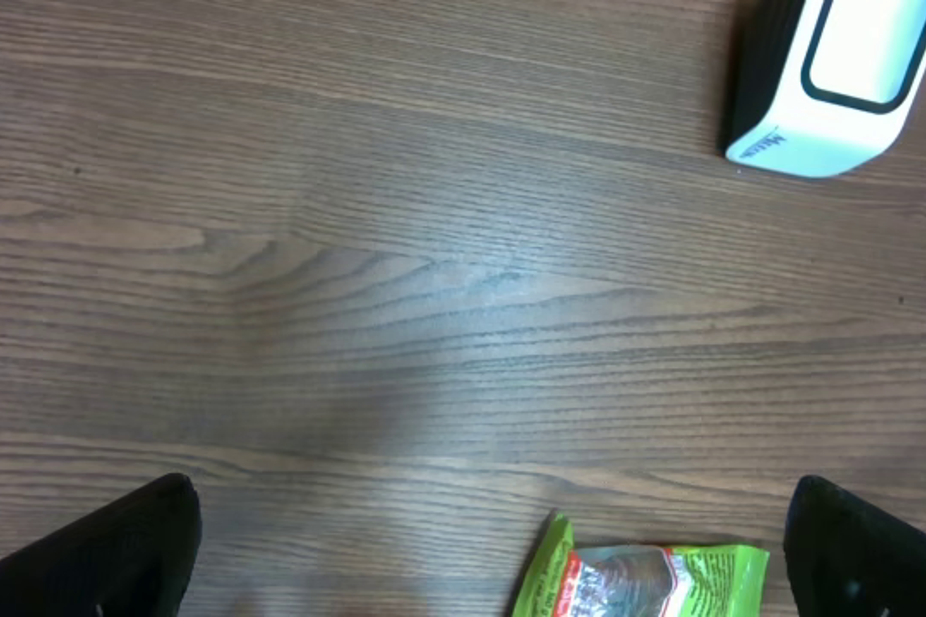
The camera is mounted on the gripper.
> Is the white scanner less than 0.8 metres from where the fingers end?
yes
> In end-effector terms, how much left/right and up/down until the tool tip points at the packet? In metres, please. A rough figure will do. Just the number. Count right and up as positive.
(0.09, -0.25)
